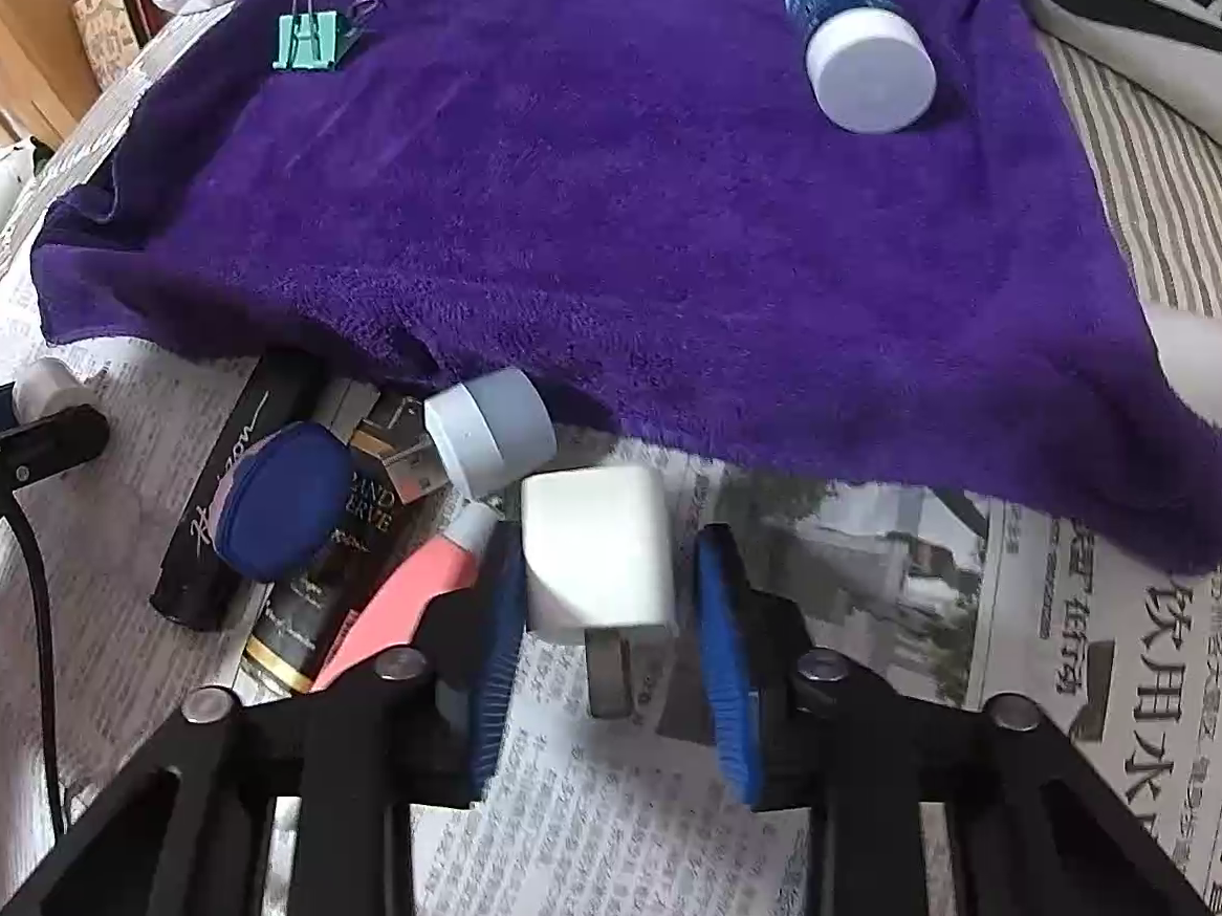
Prompt: Suppose a half-photo thumbnail must include the round blue-capped jar. Which half, right or left, should it show?
Response: left

Prompt: If I crop a thin strip at a time from the right side, which of the round blue-capped jar or the white plug adapter stays in the picture longer?
Response: the round blue-capped jar

